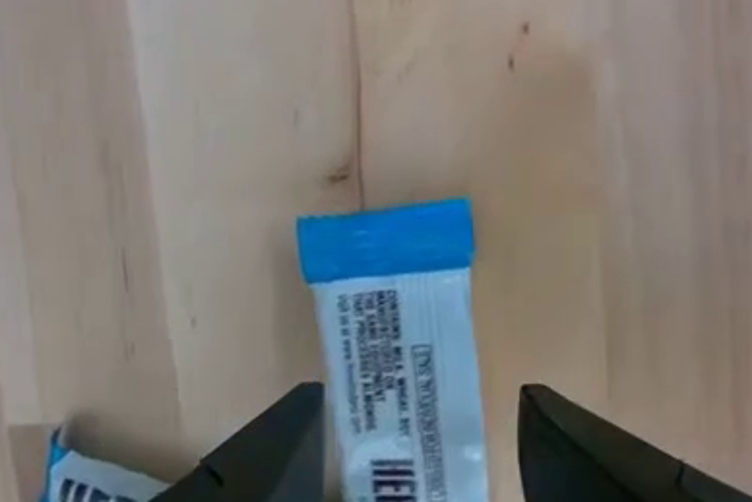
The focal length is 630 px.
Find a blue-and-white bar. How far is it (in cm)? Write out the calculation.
Pixel: (400, 404)
Edge pixels: (337, 442), (482, 431)
Size in pixels = √((482 - 337)² + (442 - 431)²) = 145 px
Real size ≈ 2.8 cm
Distance = focal length × real size / size in pixels = 630 × 2.8 / 145 = 12.2 cm
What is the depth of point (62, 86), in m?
0.132
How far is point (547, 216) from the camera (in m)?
0.121
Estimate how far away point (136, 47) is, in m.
0.128
